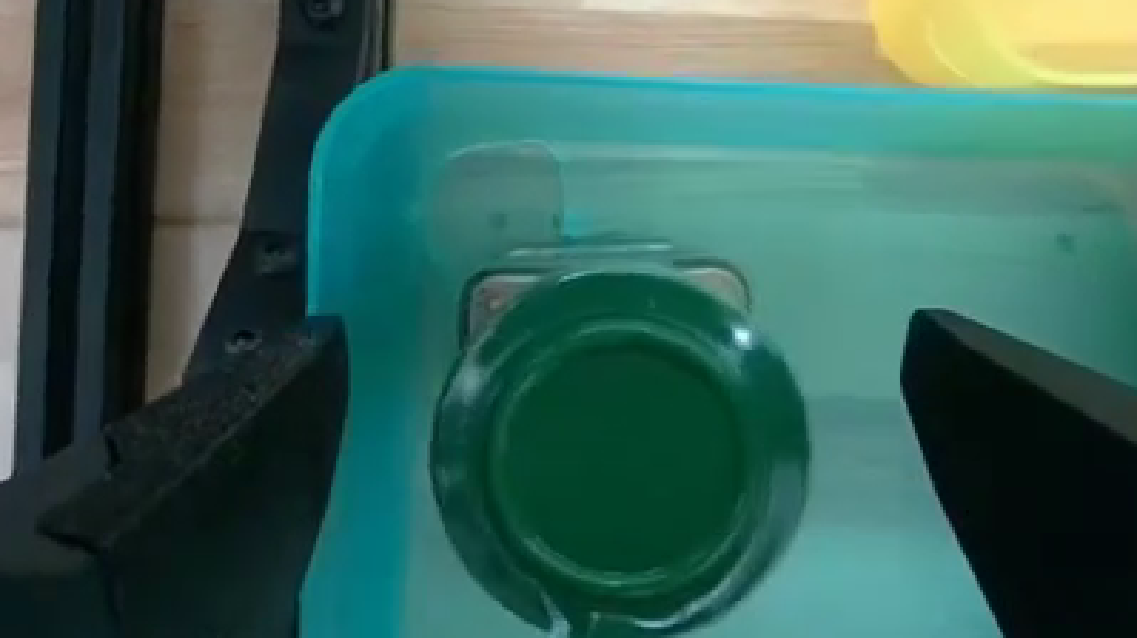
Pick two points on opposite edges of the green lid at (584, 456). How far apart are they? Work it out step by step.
Physical size ≈ 4.5 cm
Edges: (430, 470), (807, 436)
Size in the image = √((807 − 430)² + (470 − 436)²) = 379 px
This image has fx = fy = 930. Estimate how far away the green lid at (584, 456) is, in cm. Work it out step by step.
Distance from the camera = focal length × physical size ÷ size in the image = 930 × 4.5 ÷ 379 = 11.0 cm
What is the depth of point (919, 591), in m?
0.215
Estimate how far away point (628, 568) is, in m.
0.106
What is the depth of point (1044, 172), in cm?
21.3
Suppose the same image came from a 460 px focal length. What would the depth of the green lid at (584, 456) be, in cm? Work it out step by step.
Distance from the camera = focal length × physical size ÷ size in the image = 460 × 4.5 ÷ 379 = 5.5 cm
